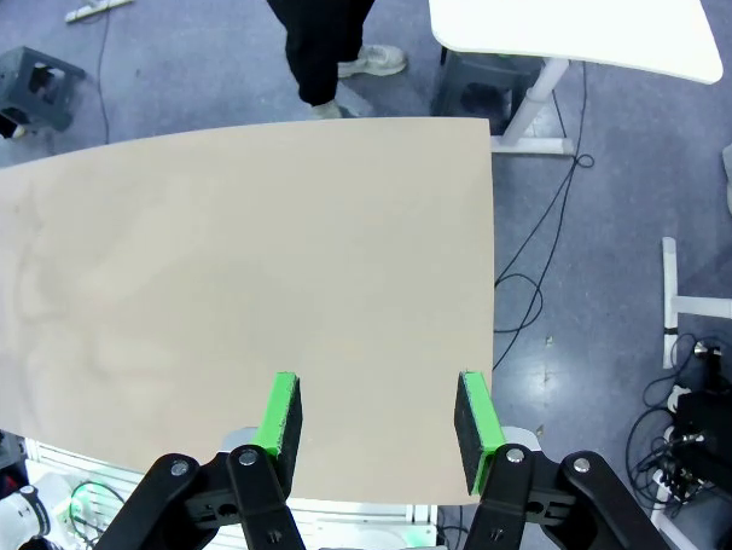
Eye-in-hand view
[INFO] the floor near (557, 287) depth from viewpoint: 1.469 m
[INFO] pixel (25, 208) depth from viewpoint: 0.717 m
[INFO] pixel (702, 443) camera distance: 1.109 m
[INFO] viewer distance to pixel (420, 214): 0.636 m
